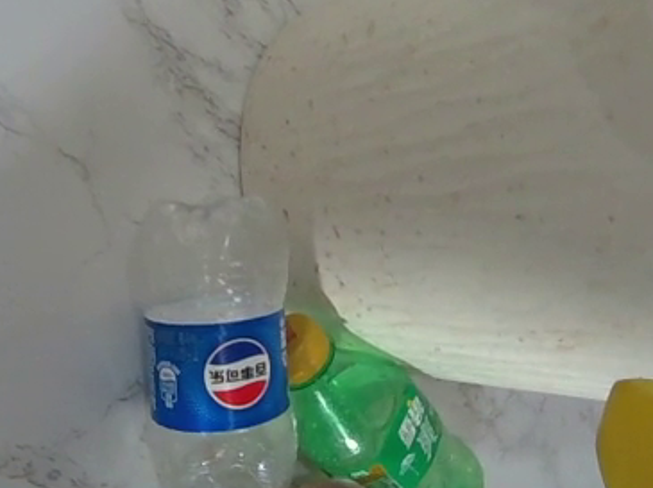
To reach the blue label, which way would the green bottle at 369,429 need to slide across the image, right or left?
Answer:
left
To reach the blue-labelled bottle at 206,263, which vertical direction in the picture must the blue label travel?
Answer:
up
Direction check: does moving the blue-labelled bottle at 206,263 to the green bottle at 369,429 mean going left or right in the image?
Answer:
right
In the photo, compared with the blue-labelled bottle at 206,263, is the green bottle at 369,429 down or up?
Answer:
down
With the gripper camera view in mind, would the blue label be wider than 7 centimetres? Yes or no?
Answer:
no
